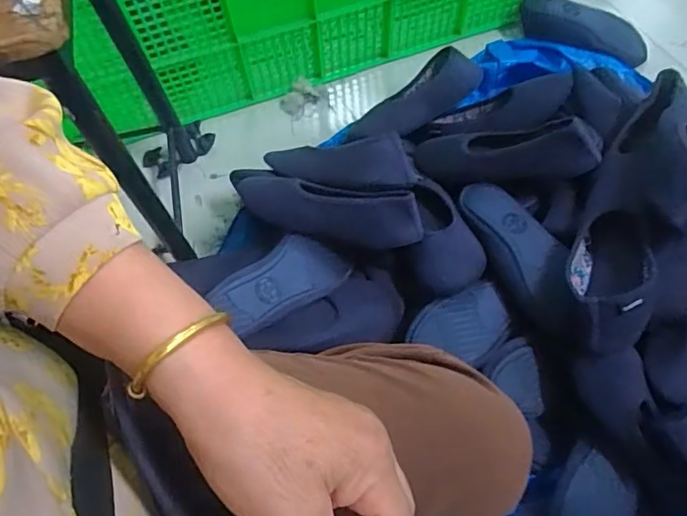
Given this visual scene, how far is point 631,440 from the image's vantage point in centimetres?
67.5

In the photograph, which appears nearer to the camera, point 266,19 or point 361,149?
point 361,149

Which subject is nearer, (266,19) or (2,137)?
(2,137)

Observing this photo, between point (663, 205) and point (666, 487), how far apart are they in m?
0.35

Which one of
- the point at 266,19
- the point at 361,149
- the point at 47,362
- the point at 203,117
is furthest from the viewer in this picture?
the point at 203,117

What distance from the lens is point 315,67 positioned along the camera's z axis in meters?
1.07

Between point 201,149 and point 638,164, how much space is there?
2.388 feet

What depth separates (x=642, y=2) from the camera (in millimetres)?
1192

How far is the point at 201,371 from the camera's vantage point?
220 mm

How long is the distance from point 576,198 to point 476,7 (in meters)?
0.54

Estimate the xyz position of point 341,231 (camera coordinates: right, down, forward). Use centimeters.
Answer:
(-0.3, -3.7, 73.9)

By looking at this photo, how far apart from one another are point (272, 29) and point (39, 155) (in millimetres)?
796

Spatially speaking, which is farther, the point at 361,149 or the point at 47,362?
the point at 361,149

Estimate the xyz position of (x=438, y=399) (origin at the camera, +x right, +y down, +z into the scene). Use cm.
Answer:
(6.2, 9.3, 35.5)

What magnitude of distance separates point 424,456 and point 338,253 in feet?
1.48

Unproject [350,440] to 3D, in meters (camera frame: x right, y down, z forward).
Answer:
(0.003, 0.076, 0.227)

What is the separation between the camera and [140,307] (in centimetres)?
22.8

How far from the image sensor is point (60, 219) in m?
0.23

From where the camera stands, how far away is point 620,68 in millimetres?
955

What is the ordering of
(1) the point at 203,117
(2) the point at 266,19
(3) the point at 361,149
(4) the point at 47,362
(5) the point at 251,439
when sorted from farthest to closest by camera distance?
(1) the point at 203,117 > (2) the point at 266,19 > (3) the point at 361,149 > (4) the point at 47,362 > (5) the point at 251,439

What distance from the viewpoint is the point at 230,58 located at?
96.4cm

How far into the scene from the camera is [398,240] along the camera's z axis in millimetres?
731

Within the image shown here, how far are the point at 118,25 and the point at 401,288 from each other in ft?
1.74
